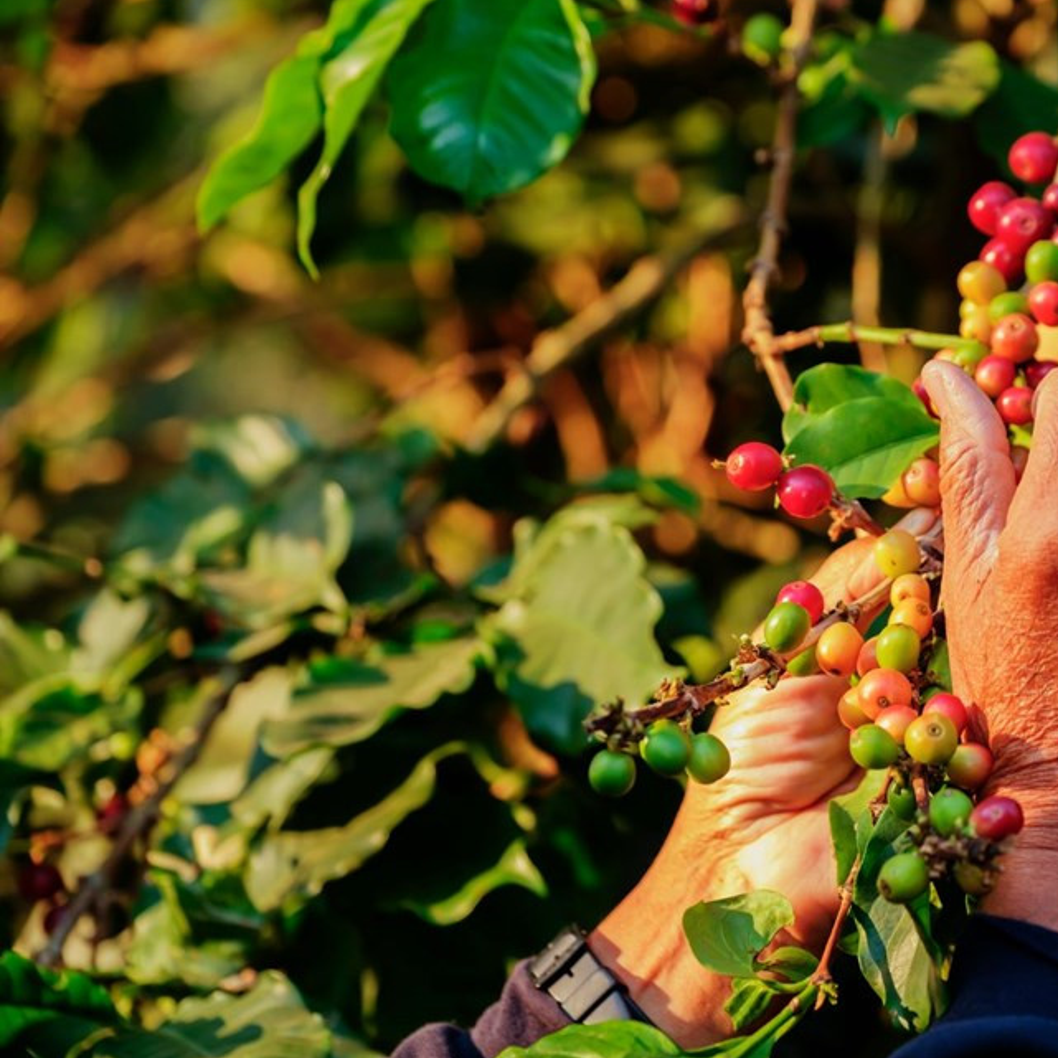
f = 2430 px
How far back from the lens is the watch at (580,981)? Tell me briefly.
About 75.4 centimetres.

